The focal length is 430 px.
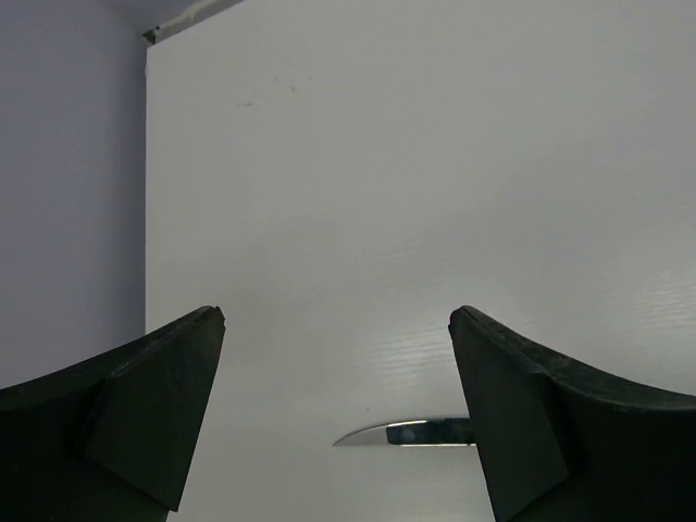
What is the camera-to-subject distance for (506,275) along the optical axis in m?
0.29

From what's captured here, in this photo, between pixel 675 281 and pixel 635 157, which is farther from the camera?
pixel 635 157

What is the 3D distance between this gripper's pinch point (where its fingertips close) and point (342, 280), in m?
0.19

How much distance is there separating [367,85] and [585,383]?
34.2 cm

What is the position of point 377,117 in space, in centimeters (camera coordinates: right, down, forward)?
(2.2, -12.5, 35.6)

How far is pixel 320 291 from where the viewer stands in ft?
1.12

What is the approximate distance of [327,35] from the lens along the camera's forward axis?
0.40 m

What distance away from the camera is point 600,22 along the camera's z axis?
0.31 metres

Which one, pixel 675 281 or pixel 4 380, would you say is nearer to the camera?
pixel 675 281

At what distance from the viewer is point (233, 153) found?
0.41 meters

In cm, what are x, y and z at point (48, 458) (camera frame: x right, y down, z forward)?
(-4.8, 3.0, 6.7)

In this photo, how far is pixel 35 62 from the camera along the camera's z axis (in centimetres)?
37.7

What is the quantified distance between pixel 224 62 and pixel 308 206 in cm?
20.0

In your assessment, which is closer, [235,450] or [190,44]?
[235,450]

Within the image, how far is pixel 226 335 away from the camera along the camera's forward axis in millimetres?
363

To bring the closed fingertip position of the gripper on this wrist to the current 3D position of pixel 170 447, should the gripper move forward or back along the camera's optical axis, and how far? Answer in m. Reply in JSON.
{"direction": "back", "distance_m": 0.041}

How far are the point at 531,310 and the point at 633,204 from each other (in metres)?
0.09

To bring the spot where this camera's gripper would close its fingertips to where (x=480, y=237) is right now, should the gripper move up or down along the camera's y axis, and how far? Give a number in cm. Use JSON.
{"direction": "up", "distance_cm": 3.7}

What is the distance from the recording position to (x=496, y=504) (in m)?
0.11

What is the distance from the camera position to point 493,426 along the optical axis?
0.356 feet

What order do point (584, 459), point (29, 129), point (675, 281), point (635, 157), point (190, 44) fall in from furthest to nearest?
point (190, 44), point (29, 129), point (635, 157), point (675, 281), point (584, 459)

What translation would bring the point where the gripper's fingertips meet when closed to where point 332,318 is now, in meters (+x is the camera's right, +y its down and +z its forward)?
(-0.009, 0.023, 0.182)

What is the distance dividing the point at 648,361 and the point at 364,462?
7.57 inches

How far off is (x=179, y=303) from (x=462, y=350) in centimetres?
31.8

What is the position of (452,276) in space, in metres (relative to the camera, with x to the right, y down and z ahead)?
(0.073, 0.007, 0.305)

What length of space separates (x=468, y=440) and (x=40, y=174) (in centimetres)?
40.1

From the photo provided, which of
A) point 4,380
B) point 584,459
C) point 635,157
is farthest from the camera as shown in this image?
point 4,380
